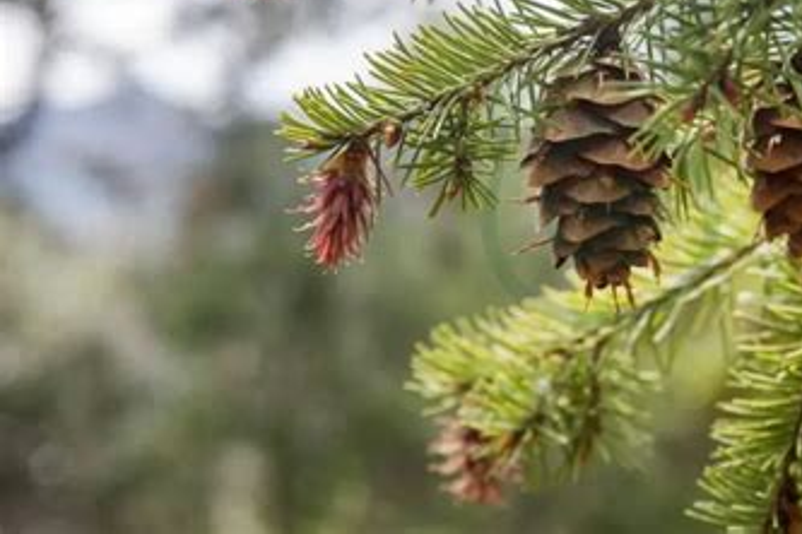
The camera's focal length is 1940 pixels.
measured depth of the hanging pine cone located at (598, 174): 0.490 m
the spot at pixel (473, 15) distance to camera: 0.520 m
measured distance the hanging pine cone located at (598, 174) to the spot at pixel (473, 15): 0.061 m
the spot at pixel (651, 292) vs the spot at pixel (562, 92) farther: the spot at pixel (651, 292)
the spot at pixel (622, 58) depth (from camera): 0.495 m
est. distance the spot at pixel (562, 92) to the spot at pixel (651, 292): 0.221 m
